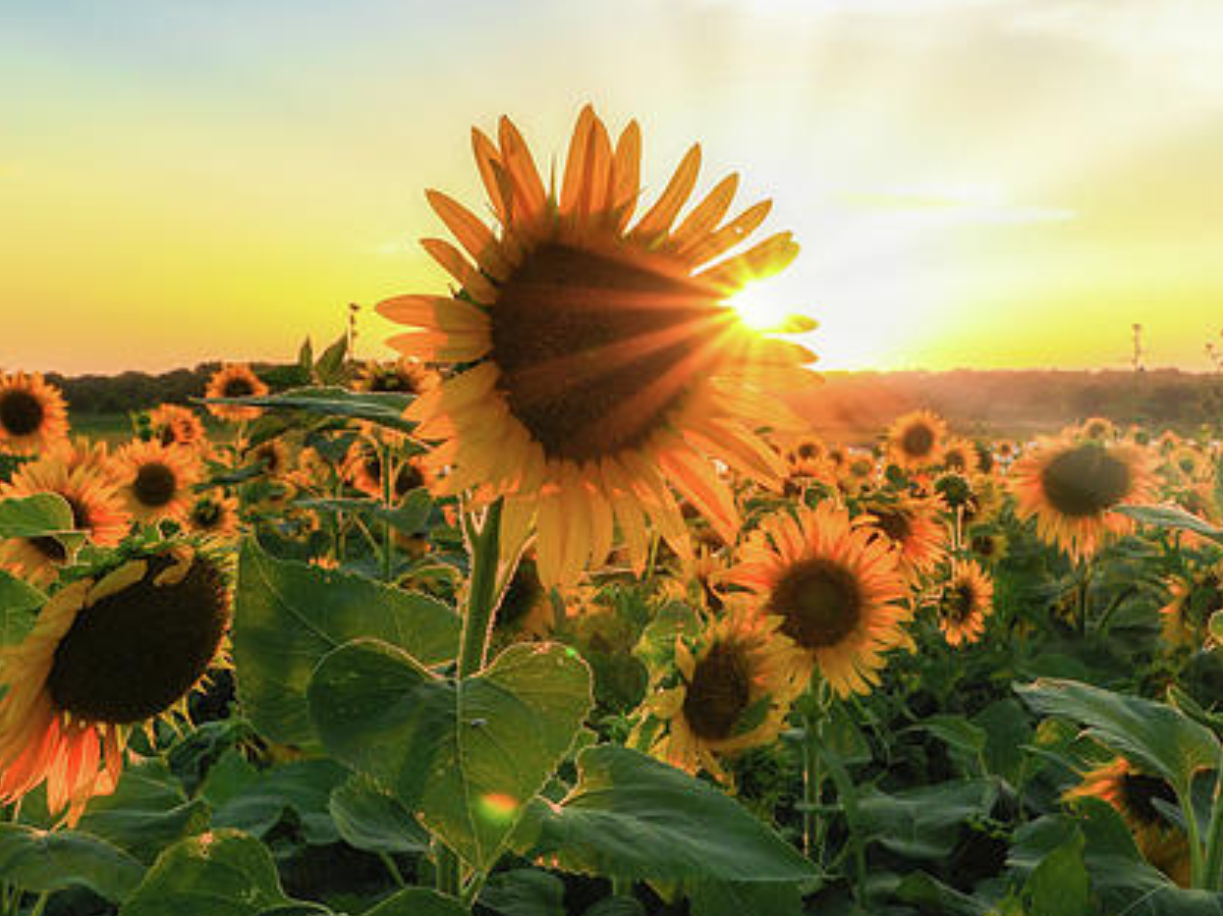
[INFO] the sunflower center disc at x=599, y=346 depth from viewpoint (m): 0.91
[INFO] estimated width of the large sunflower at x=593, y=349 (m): 0.22
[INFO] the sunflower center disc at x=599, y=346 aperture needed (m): 0.11
